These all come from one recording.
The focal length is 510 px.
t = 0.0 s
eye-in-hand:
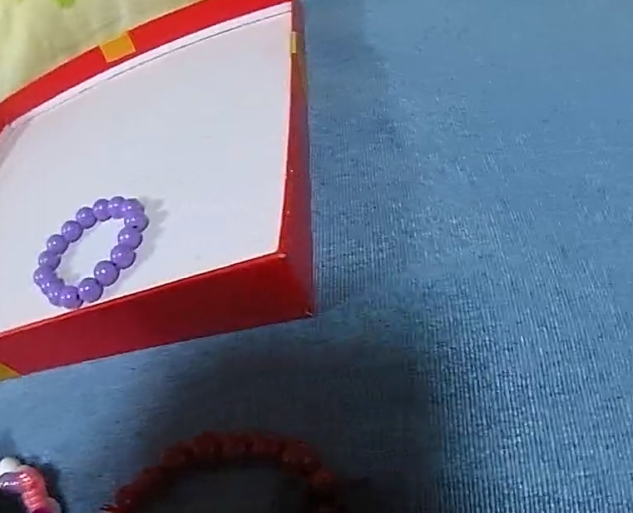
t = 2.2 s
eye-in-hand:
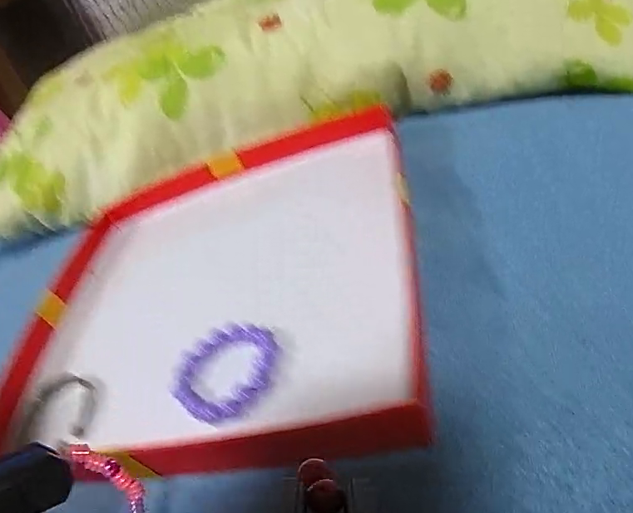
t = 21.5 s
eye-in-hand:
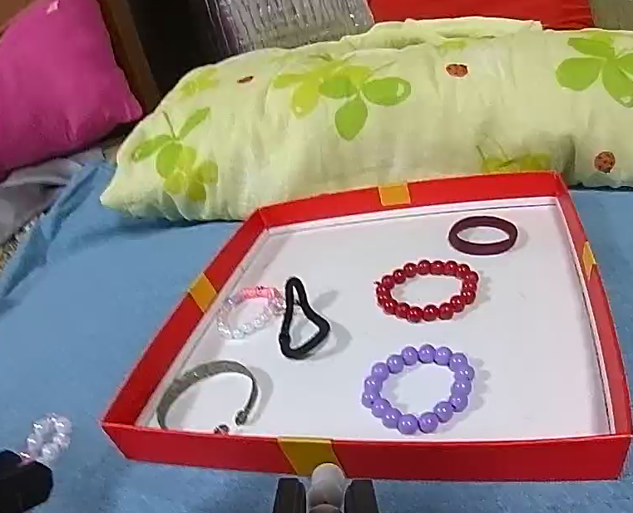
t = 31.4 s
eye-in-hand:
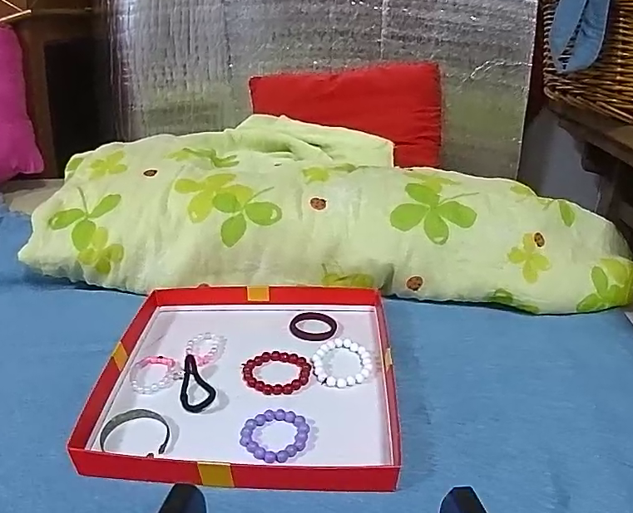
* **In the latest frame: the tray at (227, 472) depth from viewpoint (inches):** 13.7
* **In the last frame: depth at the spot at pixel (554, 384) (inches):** 18.9
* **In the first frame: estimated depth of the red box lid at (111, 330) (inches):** 6.2
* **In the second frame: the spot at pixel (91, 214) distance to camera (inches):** 19.1
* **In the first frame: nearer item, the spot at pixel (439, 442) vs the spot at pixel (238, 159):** spot at pixel (439, 442)
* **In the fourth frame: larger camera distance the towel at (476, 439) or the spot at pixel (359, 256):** spot at pixel (359, 256)
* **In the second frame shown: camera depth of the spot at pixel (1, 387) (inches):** 11.1
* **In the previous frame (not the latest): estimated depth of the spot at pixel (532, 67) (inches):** 15.3
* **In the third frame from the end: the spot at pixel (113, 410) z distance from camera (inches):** 10.1
